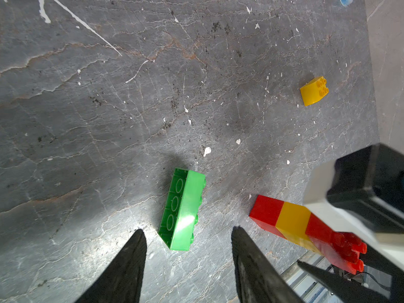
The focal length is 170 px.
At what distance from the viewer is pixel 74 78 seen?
5.05 inches

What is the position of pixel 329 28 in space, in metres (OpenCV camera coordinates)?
(0.275, -0.250, 0.379)

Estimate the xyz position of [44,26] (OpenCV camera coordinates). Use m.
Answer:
(-0.122, -0.090, 0.117)

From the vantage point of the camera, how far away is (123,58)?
0.149 m

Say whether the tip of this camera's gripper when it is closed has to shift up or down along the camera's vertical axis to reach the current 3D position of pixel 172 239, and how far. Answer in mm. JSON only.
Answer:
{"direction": "down", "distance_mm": 21}

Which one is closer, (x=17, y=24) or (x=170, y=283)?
(x=17, y=24)

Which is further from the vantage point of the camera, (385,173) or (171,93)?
(171,93)

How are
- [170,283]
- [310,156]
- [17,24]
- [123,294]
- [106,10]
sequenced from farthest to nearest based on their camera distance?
[310,156] > [170,283] > [106,10] > [17,24] > [123,294]

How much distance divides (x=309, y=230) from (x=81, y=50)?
0.256 metres

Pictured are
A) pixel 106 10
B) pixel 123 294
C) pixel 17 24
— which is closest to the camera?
pixel 123 294

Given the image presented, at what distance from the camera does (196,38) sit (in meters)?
0.192

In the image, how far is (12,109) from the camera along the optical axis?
0.355ft

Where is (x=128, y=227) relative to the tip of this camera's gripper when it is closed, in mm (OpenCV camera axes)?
(-60, 17, 54)

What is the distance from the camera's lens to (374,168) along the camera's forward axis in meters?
0.087

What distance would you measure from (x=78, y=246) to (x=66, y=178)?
5.1 centimetres

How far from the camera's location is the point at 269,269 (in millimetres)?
68

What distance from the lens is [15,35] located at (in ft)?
0.356

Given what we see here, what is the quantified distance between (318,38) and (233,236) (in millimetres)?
420

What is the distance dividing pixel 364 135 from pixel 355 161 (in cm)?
50.3

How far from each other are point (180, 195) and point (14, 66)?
0.510 ft

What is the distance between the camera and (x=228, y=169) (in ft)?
0.706

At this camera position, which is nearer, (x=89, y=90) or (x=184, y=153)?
(x=89, y=90)

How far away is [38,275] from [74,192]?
5.8 centimetres

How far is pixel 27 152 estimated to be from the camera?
0.370ft

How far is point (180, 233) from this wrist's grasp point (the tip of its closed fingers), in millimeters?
52

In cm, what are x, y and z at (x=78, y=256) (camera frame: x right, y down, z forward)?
(-9.8, 7.8, 13.0)

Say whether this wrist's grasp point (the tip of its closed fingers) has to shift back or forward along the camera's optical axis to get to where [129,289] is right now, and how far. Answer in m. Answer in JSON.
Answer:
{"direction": "back", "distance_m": 0.020}
